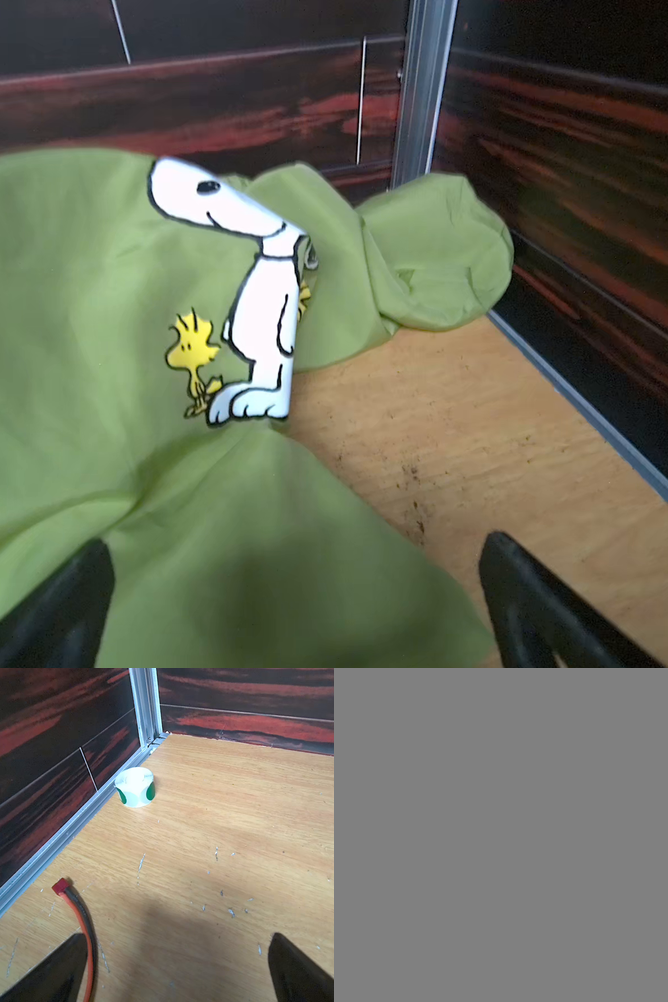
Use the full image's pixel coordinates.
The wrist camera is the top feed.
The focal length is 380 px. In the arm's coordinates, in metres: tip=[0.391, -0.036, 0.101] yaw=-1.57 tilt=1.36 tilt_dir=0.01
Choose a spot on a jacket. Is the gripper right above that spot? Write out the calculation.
Jacket: pixel (18, 354)
Where the gripper would land: (300, 658)
Offset right in the picture ≈ -0.117 m
Offset up in the picture ≈ 0.084 m
Picture right, in the arm's axes = (cos(yaw), sin(yaw)) = (cos(-1.57), sin(-1.57)) = (0.001, -1.000)
Picture up, in the arm's axes = (-sin(yaw), cos(yaw)) = (1.000, 0.001)
Move = offset right × picture right + offset up × picture up = -0.117 × (0.001, -1.000) + 0.084 × (1.000, 0.001) = (0.084, 0.117) m
Target = tip + move = (0.391, -0.036) + (0.084, 0.117) = (0.475, 0.081) m
Distance to move = √(0.084² + 0.117²) = 0.144 m
Lined up (within 0.02 m)? 0.144 ≥ 0.02, so no
